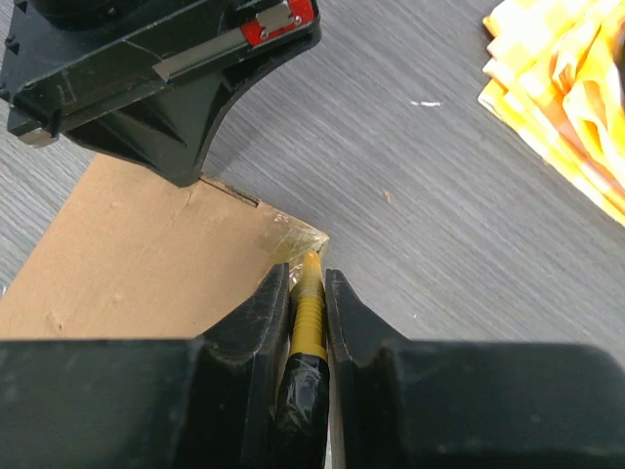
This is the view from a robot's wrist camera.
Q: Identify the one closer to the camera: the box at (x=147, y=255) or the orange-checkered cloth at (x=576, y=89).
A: The box.
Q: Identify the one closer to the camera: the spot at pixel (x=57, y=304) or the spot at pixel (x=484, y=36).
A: The spot at pixel (x=57, y=304).
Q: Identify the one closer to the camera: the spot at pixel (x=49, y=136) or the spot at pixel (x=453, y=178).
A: The spot at pixel (x=49, y=136).
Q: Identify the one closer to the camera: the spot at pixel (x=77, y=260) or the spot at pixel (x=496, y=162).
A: The spot at pixel (x=77, y=260).
